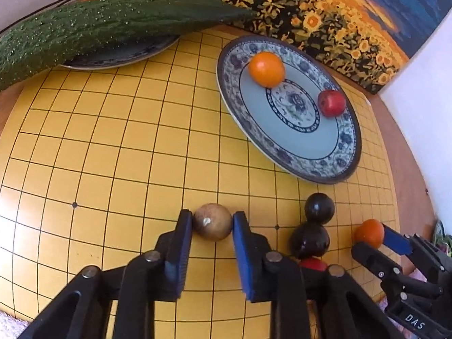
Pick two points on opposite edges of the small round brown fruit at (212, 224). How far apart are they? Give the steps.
True span ~ 2.2 cm
Endpoints: (212, 203), (212, 240)
Span in the image = 240 - 203 = 37 px
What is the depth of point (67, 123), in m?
0.128
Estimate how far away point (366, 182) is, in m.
0.194
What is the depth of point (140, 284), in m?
0.061
